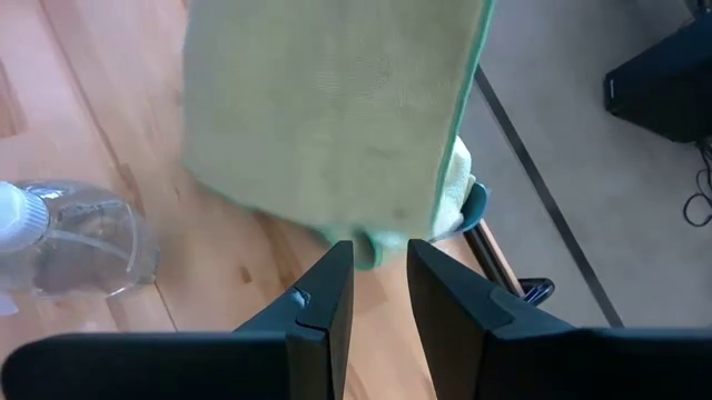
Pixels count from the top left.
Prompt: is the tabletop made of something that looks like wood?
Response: yes, it looks like wood

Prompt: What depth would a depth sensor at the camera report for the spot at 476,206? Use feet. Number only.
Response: 1.2

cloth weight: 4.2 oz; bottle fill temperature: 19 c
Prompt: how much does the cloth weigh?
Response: 4.2 oz

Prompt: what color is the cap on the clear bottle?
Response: the cap is white with a slightly bluish tint.

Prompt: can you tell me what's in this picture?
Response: a dark two-fingered gripper is over a light wood tabletop with a greenish cloth and a clear bottle on the left, and there's a grey floor off to the right.

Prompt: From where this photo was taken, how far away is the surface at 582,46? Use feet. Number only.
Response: 6.9

